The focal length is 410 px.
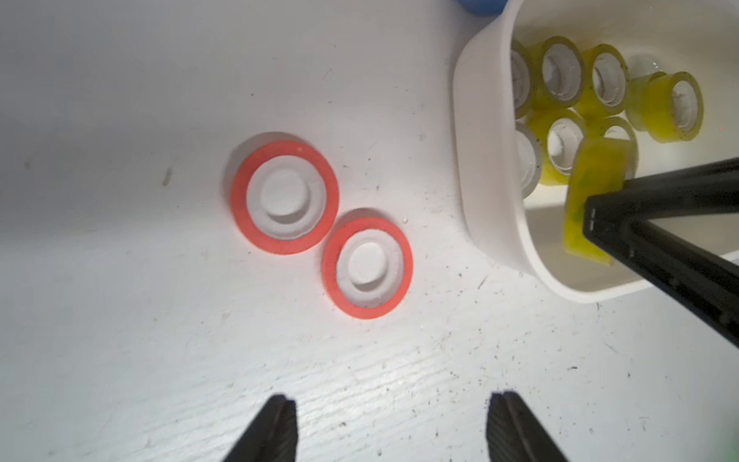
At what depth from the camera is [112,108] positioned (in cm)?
18.5

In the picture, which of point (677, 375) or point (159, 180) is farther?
point (677, 375)

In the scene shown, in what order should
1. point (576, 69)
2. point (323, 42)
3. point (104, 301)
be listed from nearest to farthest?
point (104, 301)
point (323, 42)
point (576, 69)

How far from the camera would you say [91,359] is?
0.19 metres

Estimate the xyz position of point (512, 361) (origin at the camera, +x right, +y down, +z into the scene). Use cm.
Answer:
(9.4, 7.9, 27.3)

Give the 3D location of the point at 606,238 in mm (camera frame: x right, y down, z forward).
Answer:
(82, 2, 136)

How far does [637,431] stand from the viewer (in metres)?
0.32

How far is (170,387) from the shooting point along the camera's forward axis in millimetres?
202

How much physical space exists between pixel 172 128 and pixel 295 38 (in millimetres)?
75

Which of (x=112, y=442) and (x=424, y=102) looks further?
(x=424, y=102)

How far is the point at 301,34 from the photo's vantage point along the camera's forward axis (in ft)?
0.69

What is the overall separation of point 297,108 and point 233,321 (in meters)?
0.10

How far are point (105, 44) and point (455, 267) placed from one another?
0.689 feet

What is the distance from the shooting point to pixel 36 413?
18.5 cm

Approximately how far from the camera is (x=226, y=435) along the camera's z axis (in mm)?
212

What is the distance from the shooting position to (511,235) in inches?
7.80

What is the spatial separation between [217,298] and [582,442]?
267 millimetres

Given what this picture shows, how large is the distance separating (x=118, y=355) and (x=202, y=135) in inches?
3.83

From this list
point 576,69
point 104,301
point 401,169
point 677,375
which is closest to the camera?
point 104,301

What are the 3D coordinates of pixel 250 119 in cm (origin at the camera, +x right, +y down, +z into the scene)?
(-5.9, -5.3, 20.5)

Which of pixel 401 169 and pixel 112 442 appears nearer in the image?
pixel 112 442

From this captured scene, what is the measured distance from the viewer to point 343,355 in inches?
9.08

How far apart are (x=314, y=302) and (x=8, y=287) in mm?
125
